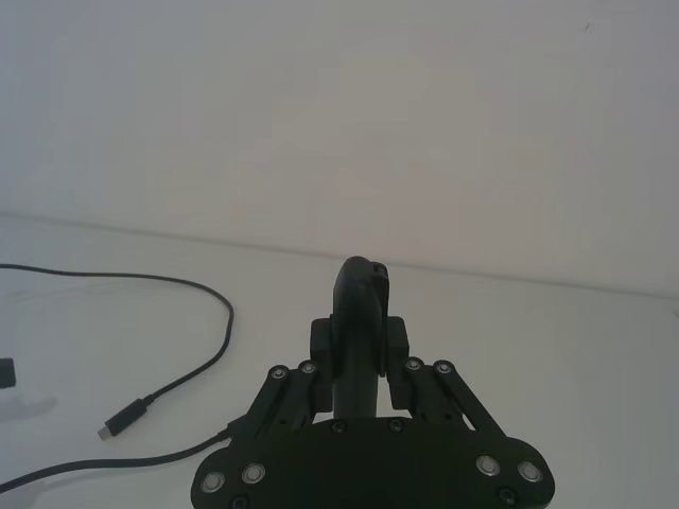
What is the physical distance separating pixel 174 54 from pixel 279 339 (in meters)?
0.35

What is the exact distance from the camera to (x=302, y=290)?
463 mm

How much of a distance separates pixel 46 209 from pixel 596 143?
29.12 inches

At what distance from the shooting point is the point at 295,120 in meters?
0.49

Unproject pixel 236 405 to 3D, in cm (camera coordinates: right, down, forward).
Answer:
(-7.8, 11.2, 30.9)

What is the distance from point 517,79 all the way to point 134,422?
18.35 inches

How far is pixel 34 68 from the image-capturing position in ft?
1.70

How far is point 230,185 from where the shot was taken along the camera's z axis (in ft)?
1.81

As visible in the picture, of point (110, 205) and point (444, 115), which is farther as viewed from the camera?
point (110, 205)

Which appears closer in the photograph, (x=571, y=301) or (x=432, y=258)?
(x=571, y=301)

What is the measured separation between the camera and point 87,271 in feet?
1.56

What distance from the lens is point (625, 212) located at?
1.561 feet

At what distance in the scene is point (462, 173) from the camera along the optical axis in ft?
1.61

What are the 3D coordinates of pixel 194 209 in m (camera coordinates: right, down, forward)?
(-0.205, -0.063, 0.581)

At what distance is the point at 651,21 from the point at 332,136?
327 millimetres

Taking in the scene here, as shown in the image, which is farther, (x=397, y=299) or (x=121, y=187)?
(x=121, y=187)

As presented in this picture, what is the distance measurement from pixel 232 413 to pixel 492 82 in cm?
40.0

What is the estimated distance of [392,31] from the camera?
42.6cm

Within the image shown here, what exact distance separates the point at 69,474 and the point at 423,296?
1.078 ft

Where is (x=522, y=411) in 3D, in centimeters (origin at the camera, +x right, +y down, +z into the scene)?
(13.0, 11.3, 29.7)

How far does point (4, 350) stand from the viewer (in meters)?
0.36
